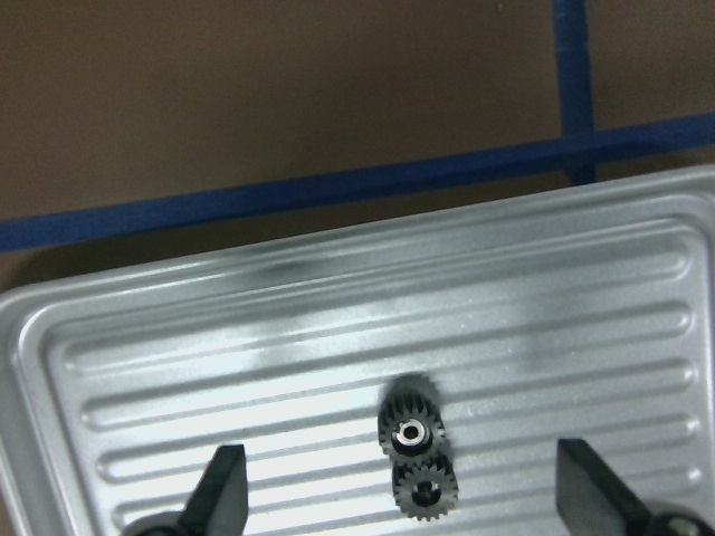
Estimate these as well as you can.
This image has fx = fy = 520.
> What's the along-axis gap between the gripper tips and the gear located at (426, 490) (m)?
Around 0.014 metres
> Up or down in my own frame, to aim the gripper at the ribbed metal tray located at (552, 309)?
Up
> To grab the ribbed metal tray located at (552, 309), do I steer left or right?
Right
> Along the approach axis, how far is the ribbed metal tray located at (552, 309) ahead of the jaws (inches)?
Around 0.6 inches
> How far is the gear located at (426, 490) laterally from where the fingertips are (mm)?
Right: 10 millimetres
